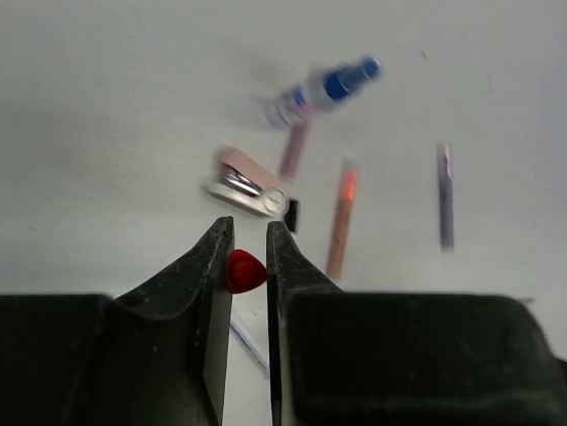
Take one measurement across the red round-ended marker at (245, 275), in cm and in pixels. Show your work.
True span: about 1.1 cm
Endpoints: (245, 252), (245, 291)
Span in the image = 291 - 252 = 39 px
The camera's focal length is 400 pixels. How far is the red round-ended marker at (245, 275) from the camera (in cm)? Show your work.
Depth = focal length * true span / span in the image = 400 * 1.1 / 39 = 11.3 cm
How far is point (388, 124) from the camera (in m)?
0.42
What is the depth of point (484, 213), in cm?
47.7
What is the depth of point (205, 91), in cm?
34.3
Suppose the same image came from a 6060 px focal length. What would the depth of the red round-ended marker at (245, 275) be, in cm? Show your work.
Depth = focal length * true span / span in the image = 6060 * 1.1 / 39 = 170.9 cm
